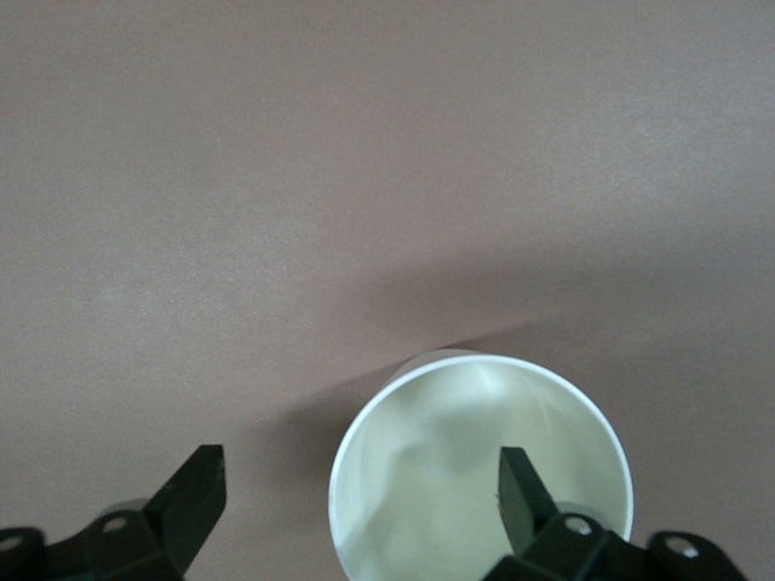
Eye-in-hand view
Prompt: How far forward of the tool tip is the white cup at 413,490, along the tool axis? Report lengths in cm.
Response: Close to 2.1 centimeters.

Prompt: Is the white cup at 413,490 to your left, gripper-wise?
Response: Nope.

